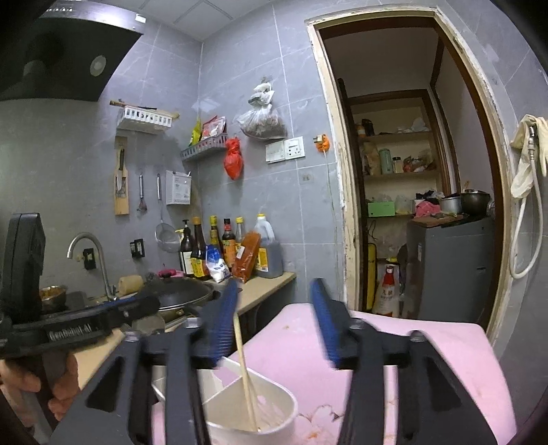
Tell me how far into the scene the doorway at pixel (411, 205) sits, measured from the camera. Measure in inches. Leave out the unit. 63
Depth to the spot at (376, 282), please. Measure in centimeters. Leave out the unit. 163
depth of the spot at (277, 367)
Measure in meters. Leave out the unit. 0.29
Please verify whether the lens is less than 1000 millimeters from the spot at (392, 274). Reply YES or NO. NO.
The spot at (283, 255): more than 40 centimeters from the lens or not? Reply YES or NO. YES.
